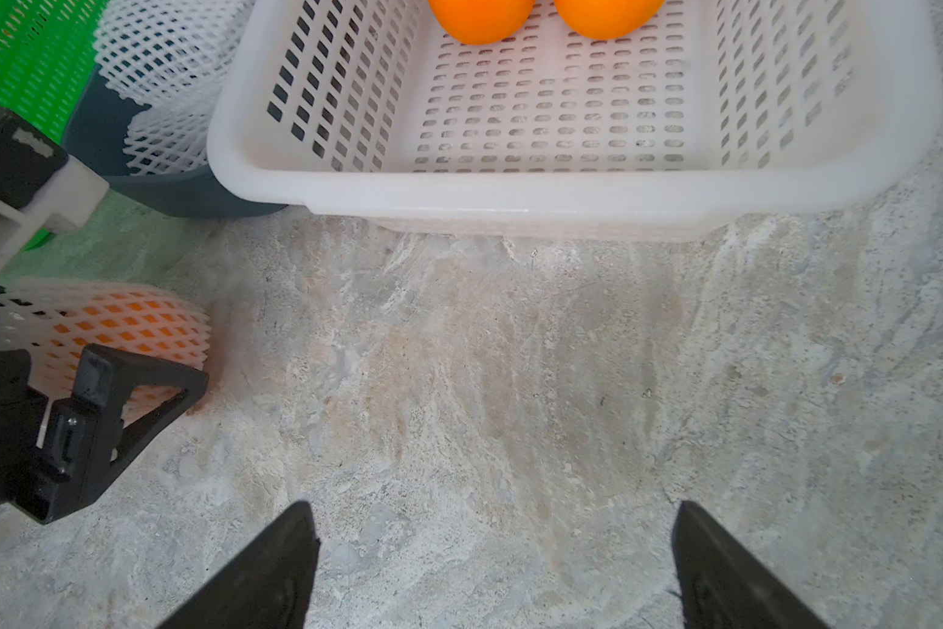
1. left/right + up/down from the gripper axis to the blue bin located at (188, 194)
197 millimetres to the left and 19 millimetres up should do it.
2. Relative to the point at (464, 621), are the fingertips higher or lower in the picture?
In the picture, the fingertips appear higher than the point at (464, 621).
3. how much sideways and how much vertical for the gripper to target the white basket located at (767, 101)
Shift 126 millimetres to the right and 75 millimetres up.
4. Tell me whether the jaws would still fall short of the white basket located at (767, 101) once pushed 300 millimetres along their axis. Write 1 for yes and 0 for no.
0
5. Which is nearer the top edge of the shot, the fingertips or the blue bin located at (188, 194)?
The blue bin located at (188, 194) is closer to the top edge than the fingertips.
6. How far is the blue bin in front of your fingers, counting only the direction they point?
About 199 millimetres along the axis.
